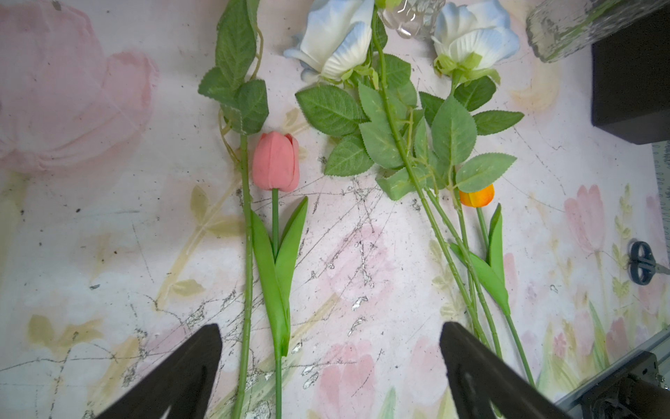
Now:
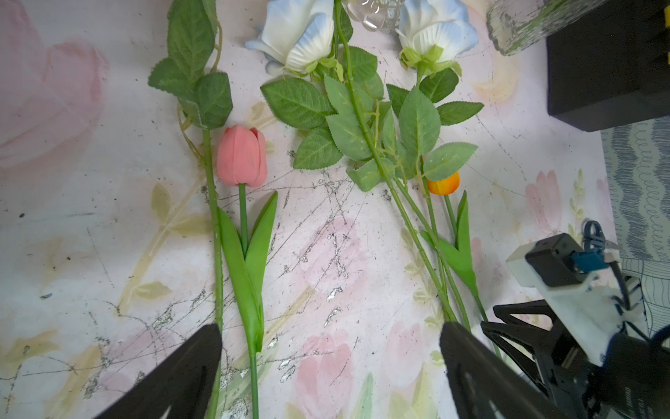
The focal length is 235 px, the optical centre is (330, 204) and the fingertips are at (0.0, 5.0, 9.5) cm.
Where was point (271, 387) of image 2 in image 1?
[294, 392]
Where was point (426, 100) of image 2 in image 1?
[462, 109]
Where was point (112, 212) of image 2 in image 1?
[155, 211]
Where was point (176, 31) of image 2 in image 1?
[223, 41]
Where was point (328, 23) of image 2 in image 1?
[366, 32]
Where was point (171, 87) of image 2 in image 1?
[218, 95]
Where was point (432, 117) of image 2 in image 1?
[469, 126]
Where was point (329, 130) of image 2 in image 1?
[361, 138]
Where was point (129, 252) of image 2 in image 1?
[168, 250]
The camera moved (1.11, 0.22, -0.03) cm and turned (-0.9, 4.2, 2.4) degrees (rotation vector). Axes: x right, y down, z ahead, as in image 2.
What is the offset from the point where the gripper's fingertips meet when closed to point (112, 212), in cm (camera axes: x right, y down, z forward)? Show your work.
Match in image 1: (155, 211)
Lens distortion: small
Without the rotation = (155, 211) rotated by (0.9, -4.2, -2.4) degrees = (127, 216)
Parallax in x = 127 − 112 = 15 px
Pixels from centre = 127 − 330 = -203 px
Depth = (focal length × move right − pixels from centre × move ahead) ÷ parallax = (235 × 1.11 − (-203) × (-0.03)) ÷ 15 = (260.85 − 6.09) ÷ 15 = 254.76 ÷ 15 = 17.0 cm
Right of the camera = (x − centre x) × depth ÷ focal length = (112 − 330) × 17.0 ÷ 235 = -15.8 cm
Down from the camera = (y − centre y) × depth ÷ focal length = (212 − 204) × 17.0 ÷ 235 = 0.6 cm
Offset = (right, down, depth) − fingertips = (-15.8, 0.6, 17.0) − (0.0, 5.0, 9.5) = (-15.8, -4.4, 7.5) cm
Is that point where the fingertips would close? no
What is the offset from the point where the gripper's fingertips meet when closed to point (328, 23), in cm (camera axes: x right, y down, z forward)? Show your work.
Match in image 1: (366, 32)
Lens distortion: small
Without the rotation = (366, 32) rotated by (0.9, -4.2, -2.4) degrees = (342, 27)
Parallax in x = 342 − 328 = 14 px
Pixels from centre = 342 − 330 = 12 px
Depth = (focal length × move right − pixels from centre × move ahead) ÷ parallax = (235 × 1.11 − 12 × (-0.03)) ÷ 14 = (260.85 − (-0.36)) ÷ 14 = 261.21 ÷ 14 = 18.7 cm
Right of the camera ≈ -0.1 cm
Down from the camera ≈ -13.4 cm
Offset = (right, down, depth) − fingertips = (-0.1, -13.4, 18.7) − (0.0, 5.0, 9.5) = (-0.1, -18.4, 9.2) cm
Is that point where the fingertips would close? no
